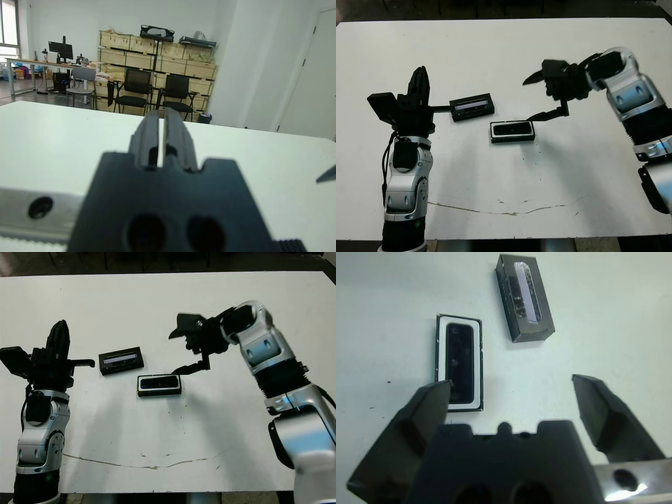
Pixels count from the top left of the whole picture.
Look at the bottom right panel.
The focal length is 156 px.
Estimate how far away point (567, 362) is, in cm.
23.7
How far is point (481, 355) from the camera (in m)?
0.175
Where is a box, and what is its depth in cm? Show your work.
Position in the image: (441, 357)
Endpoints: (458, 316), (459, 410)
Apparent size = √((459 − 458)² + (410 − 316)²) = 94 px
Actual size ≈ 10.5 cm
Distance = focal length × actual size ÷ apparent size = 156 × 10.5 ÷ 94 = 17.4 cm
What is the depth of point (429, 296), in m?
0.187
